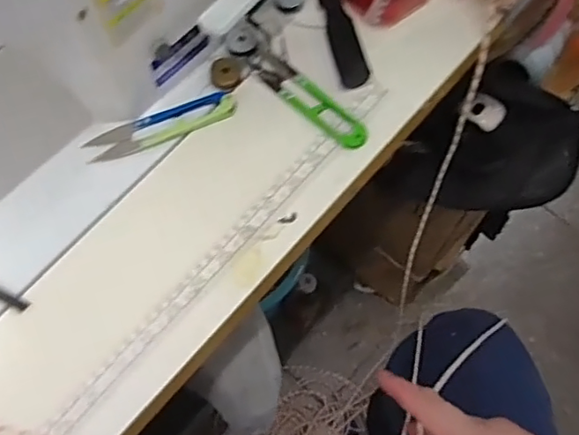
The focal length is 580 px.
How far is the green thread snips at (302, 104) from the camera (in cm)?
44.5
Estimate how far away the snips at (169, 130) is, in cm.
44.8
